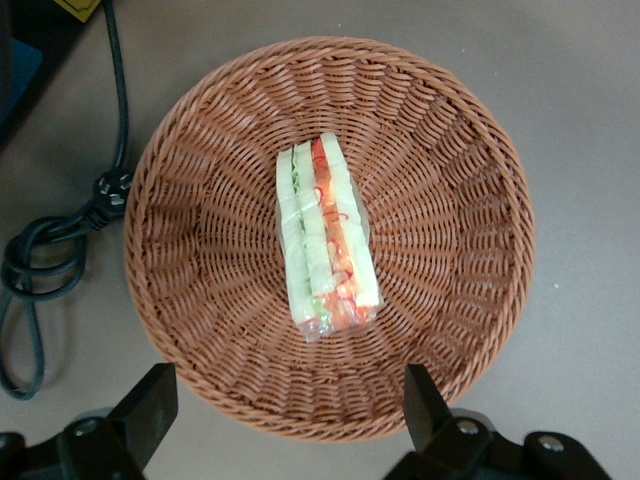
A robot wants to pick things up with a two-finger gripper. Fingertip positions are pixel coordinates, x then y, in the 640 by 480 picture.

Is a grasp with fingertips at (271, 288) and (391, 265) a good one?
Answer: Yes

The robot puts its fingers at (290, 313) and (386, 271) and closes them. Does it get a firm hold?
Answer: Yes

